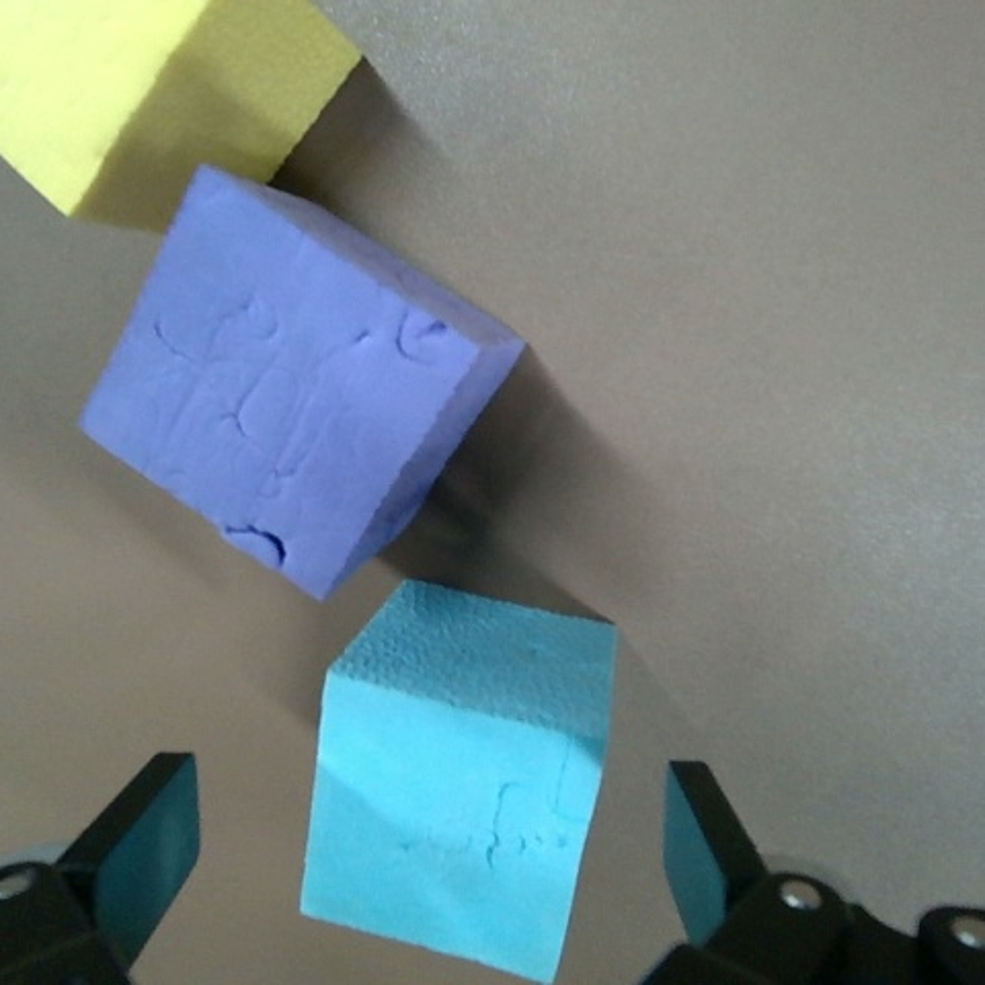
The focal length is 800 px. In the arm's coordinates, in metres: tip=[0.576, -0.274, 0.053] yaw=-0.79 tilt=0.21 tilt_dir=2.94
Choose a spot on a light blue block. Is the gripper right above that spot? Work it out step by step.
Light blue block: at (460, 803)
Going straight down, the gripper lands at: (434, 797)
Gap right in the picture ≈ 0.006 m
Gap up in the picture ≈ 0.000 m
Picture right, in the arm's axes = (cos(yaw), sin(yaw)) = (cos(-0.79), sin(-0.79)) = (0.704, -0.710)
Picture up, in the arm's axes = (-sin(yaw), cos(yaw)) = (0.710, 0.704)
Move = gap right · picture right + gap up · picture up = 0.006 · (0.704, -0.710) + 0.000 · (0.710, 0.704) = (0.004, -0.004) m
Goal = tip + move = (0.576, -0.274) + (0.004, -0.004) = (0.580, -0.278) m
Length of the move = √(0.004² + (-0.004)²) = 0.006 m
Lined up (within 0.02 m)? 0.006 < 0.02, so yes
